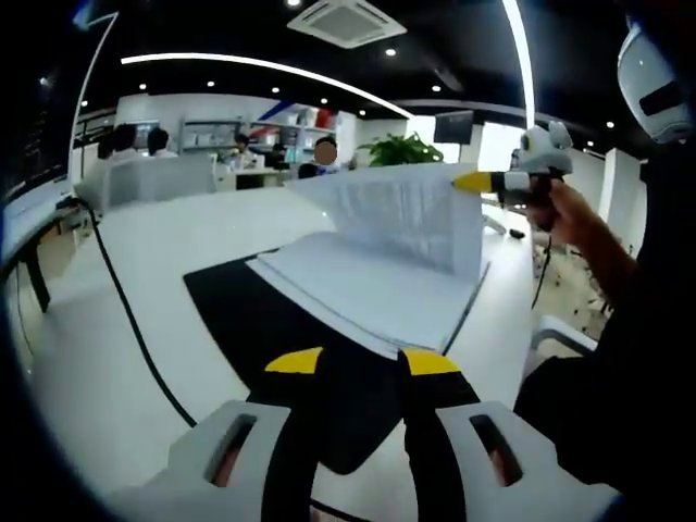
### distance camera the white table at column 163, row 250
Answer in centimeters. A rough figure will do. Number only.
32

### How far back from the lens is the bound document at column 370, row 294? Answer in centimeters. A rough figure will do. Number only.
29

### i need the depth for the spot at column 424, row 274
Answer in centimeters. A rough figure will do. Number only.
36

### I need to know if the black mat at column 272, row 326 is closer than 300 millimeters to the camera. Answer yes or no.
Yes.

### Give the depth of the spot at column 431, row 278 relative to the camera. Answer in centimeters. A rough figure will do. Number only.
35

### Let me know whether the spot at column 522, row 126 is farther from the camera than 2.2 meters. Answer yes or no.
Yes.

